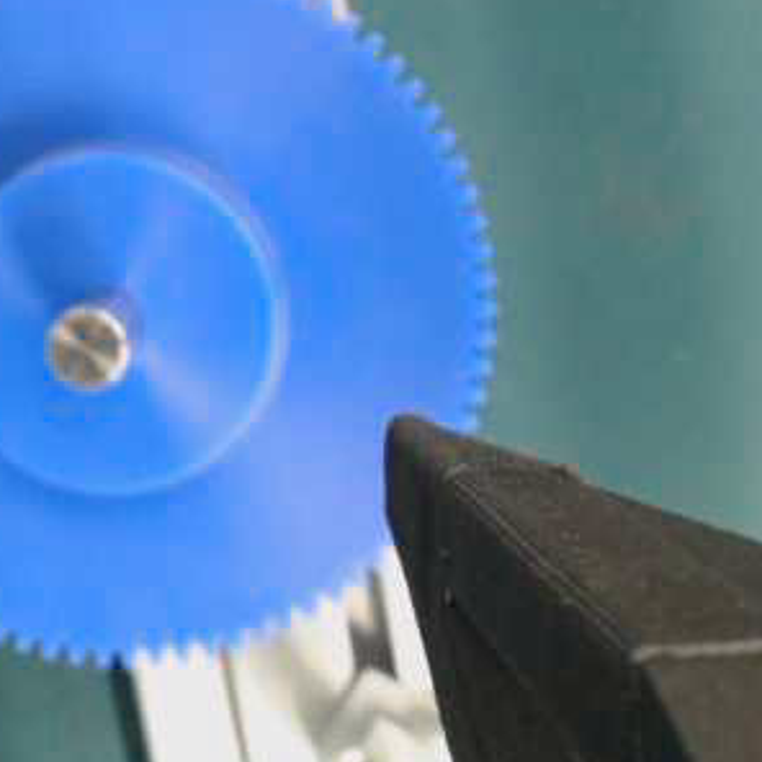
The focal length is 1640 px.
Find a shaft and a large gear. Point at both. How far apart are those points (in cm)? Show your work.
Shaft: pixel (88, 348), depth ≈ 24.7 cm
Large gear: pixel (124, 299), depth ≈ 25.9 cm
Difference across the image ≈ 0.9 cm
Depth difference = 25.9 − 24.7 = 1.2 cm
Distance = √(difference across the image² + depth difference²) = √(0.9² + 1.2²) = 1.5 cm
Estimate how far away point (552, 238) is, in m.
0.32
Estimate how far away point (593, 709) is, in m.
0.10
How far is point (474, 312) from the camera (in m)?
0.27
